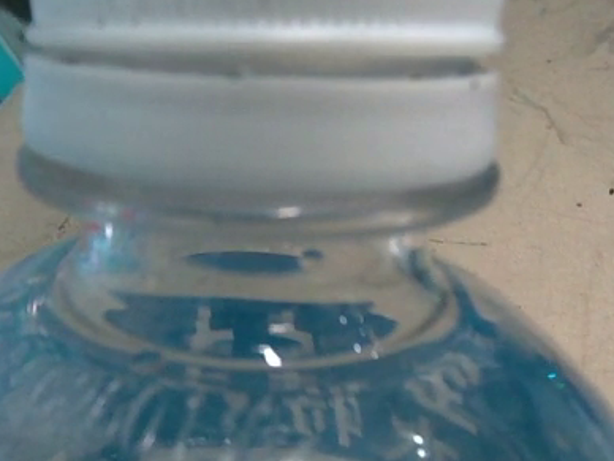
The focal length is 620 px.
- Point (573,92): how much farther than point (496,238) (mm)?
- About 59 mm.
- Point (0,271): how much farther than point (502,118) (mm)?
- About 81 mm.
- Point (548,67): how much farther than point (548,152) (mm)?
- About 54 mm.
- Does point (549,72) fall at a range of less than 200 mm from the camera?
- No.
- what's the real distance point (0,271) to point (548,67)
Use mm.
- About 426 mm.
- What's the 3D distance point (573,92) to point (496,238) (mm)?
- About 122 mm.
- How far do you reckon point (502,118) is from point (548,152) (mm)?
- About 42 mm.
